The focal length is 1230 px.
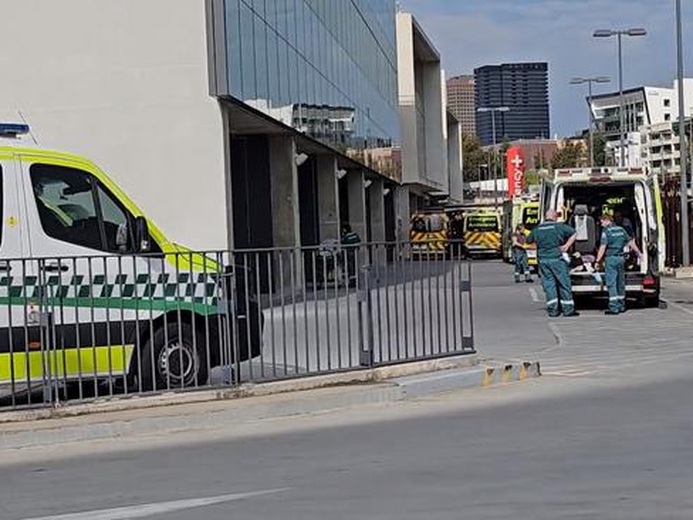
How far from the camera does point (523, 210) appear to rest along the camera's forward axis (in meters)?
45.0

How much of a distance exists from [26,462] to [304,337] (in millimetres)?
3364

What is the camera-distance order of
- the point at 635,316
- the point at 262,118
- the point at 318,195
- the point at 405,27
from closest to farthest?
the point at 635,316 → the point at 262,118 → the point at 318,195 → the point at 405,27

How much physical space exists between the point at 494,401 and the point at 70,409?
13.2ft

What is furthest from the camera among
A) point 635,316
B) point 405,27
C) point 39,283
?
point 405,27

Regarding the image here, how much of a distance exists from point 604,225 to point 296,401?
11.9 m

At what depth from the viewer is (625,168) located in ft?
77.7

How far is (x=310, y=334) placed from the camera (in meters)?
11.8

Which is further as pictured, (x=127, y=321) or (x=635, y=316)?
(x=635, y=316)

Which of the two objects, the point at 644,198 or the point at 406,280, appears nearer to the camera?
the point at 406,280

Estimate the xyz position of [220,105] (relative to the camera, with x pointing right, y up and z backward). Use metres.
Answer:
(-2.33, 2.85, -22.66)

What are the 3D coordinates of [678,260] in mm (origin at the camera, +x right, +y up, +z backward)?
(10187, -22, -37896)

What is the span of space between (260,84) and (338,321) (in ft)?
48.2

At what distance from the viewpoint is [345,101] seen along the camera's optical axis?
42258 mm

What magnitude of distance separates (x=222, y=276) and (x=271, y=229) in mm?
19032

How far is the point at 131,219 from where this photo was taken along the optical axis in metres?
11.5

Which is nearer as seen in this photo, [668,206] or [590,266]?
[590,266]

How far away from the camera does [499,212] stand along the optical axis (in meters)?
60.4

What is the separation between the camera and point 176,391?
36.3 feet

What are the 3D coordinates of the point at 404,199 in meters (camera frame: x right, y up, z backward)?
(3.53, 3.71, -75.46)

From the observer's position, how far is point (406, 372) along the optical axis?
1261 centimetres

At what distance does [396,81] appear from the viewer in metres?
69.2

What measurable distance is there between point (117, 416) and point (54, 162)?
8.11ft
